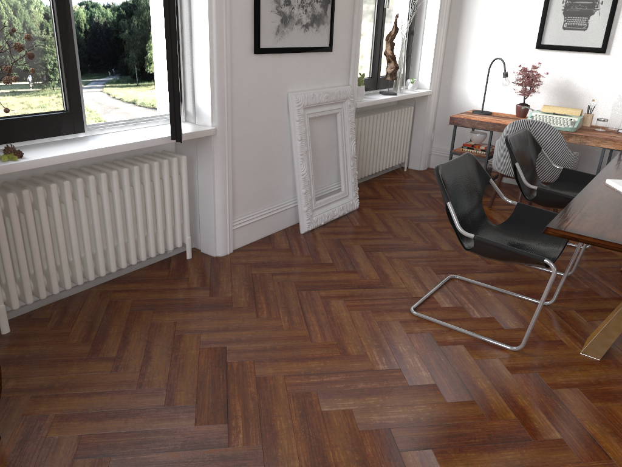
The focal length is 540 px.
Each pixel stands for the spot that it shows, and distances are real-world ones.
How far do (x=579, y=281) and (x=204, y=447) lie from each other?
2779 millimetres

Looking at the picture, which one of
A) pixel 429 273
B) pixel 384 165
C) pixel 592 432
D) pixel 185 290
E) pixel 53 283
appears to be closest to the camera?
pixel 592 432

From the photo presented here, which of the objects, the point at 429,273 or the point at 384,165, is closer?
the point at 429,273

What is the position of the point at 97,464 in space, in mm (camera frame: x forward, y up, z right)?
(2014, -818, -799)

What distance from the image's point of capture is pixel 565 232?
2.38 metres

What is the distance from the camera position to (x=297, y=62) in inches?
155

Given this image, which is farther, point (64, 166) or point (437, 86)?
point (437, 86)

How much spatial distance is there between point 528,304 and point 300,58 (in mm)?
2326

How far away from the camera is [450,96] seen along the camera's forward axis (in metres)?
6.03

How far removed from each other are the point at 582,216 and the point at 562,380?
802 mm

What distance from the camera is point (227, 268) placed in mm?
3612

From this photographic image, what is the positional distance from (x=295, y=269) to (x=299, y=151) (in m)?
0.95

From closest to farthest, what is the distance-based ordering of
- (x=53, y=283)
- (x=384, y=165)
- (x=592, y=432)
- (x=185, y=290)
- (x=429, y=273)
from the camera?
1. (x=592, y=432)
2. (x=53, y=283)
3. (x=185, y=290)
4. (x=429, y=273)
5. (x=384, y=165)

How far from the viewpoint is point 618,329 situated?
2893 mm

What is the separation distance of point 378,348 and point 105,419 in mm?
1344

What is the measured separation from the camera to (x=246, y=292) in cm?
331

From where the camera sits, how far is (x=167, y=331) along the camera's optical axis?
9.40ft

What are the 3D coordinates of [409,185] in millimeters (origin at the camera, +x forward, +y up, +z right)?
(5636, 622, 1027)

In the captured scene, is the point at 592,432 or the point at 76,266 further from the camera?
the point at 76,266

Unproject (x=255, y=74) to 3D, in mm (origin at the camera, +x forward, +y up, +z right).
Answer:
(3610, 1144, -373)

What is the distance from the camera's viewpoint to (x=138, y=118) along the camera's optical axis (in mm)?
3334

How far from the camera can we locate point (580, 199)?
284 centimetres

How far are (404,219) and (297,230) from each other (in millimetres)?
984
